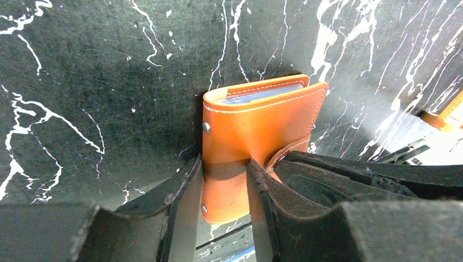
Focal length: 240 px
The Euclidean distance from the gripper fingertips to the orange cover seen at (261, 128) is 35 millimeters.
